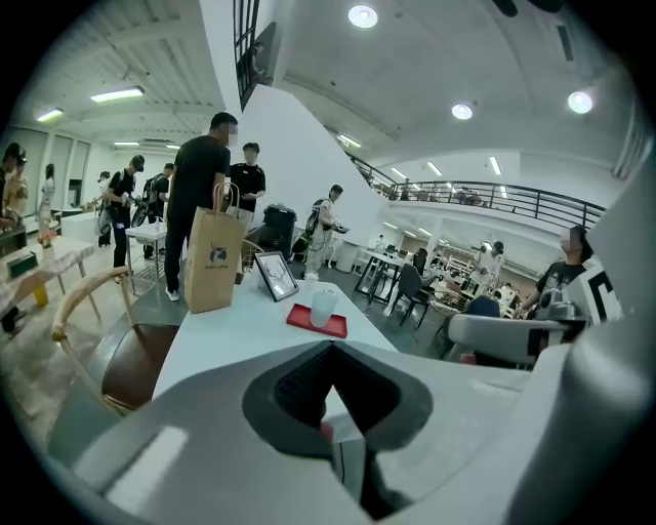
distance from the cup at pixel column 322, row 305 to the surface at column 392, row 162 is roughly 622 cm
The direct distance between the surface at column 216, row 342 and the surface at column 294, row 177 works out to 310 cm.
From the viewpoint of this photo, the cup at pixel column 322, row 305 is 47 cm away.
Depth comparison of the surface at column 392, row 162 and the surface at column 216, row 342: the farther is the surface at column 392, row 162.
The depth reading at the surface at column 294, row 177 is 273 cm.
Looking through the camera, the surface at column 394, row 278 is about 238 cm away.
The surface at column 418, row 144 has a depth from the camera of 381 cm.
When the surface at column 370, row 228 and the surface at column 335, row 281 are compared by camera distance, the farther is the surface at column 370, row 228.
